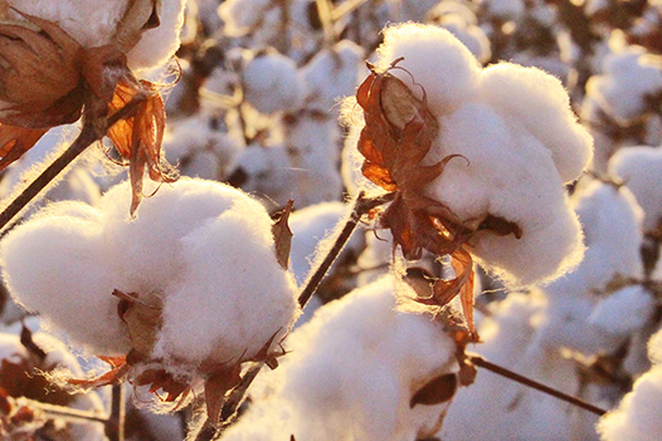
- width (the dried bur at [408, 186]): 3 cm
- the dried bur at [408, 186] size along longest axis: 8 cm
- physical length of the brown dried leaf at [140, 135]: 3 cm
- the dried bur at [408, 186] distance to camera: 37 cm
